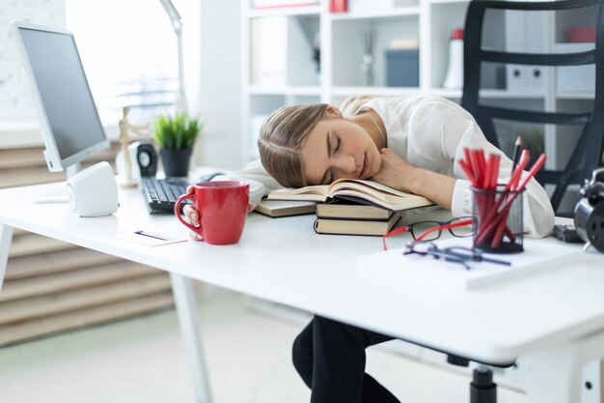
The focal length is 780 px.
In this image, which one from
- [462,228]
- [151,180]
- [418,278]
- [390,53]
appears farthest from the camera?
[390,53]

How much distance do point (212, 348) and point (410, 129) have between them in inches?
57.3

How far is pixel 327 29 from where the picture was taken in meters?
2.93

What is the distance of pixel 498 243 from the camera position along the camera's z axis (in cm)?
107

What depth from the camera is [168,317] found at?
310cm

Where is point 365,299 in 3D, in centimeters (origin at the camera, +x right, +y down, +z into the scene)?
(7, 12, 92)

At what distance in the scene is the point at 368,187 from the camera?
1.32 m

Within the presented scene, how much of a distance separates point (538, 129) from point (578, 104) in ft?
0.64

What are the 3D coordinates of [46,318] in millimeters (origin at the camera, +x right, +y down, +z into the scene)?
(-935, 428, 2844)

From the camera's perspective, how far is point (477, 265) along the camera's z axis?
101 centimetres

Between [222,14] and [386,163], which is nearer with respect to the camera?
[386,163]

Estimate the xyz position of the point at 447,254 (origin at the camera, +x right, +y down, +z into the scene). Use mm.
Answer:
(194, 71, 1035)

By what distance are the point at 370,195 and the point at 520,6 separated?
1024mm

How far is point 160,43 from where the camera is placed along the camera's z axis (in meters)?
3.22

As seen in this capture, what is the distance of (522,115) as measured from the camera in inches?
81.1

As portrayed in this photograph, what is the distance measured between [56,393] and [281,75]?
1.48 m

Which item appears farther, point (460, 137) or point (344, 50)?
point (344, 50)

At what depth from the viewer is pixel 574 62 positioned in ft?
6.51

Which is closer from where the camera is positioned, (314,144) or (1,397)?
(314,144)

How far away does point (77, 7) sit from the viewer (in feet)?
9.62

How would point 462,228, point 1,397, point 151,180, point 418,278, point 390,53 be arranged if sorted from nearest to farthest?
point 418,278
point 462,228
point 151,180
point 1,397
point 390,53

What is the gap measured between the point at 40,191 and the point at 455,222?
1.11m

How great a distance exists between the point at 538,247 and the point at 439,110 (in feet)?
1.58
